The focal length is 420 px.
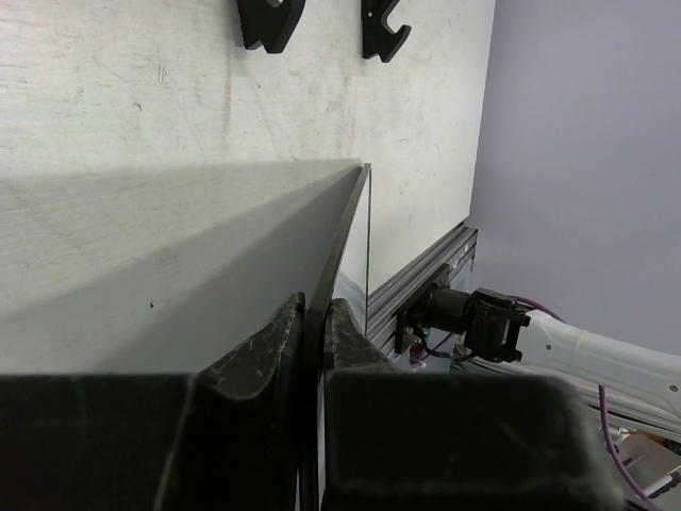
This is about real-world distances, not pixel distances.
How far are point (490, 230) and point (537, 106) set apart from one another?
0.777ft

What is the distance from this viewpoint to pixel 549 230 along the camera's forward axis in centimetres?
77.0

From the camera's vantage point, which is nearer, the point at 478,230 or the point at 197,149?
the point at 197,149

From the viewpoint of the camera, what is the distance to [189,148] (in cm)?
21.1

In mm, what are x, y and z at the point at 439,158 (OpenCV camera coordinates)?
(145, -136, 562)

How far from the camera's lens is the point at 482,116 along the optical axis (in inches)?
29.84

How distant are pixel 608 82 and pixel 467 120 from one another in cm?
23.9

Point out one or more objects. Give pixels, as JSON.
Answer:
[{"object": "thin board", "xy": [342, 241]}]

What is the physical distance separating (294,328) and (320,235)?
23.0 centimetres

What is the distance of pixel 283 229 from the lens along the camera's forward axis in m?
0.293

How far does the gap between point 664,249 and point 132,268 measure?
81.6 cm

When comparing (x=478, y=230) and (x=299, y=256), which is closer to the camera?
(x=299, y=256)

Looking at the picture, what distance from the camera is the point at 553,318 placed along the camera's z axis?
52.2 centimetres

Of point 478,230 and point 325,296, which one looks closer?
point 325,296

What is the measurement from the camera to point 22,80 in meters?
0.144

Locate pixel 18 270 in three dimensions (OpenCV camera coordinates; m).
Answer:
(-0.117, 0.004, 0.154)

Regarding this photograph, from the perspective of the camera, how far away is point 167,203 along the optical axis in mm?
205

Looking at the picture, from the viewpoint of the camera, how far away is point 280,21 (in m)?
0.205
